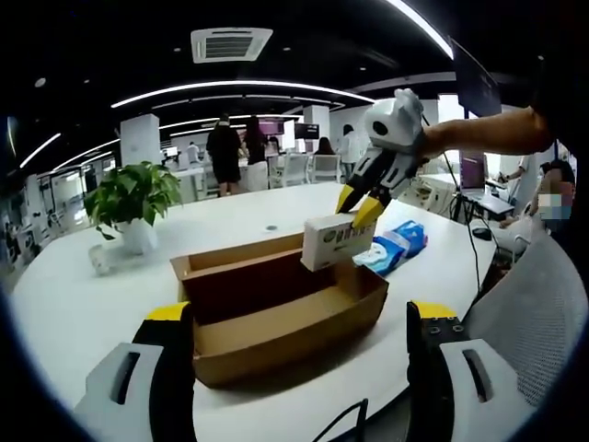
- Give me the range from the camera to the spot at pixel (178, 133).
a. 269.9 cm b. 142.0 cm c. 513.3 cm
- c.
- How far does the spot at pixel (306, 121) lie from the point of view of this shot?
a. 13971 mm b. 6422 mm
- b.
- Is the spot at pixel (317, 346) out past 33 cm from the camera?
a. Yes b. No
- b.
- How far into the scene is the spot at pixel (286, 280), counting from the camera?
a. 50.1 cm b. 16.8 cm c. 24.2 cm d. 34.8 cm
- d.
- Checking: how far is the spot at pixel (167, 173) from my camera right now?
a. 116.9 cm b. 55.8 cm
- b.
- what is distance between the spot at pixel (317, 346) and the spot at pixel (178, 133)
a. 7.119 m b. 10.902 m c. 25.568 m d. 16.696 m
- a.
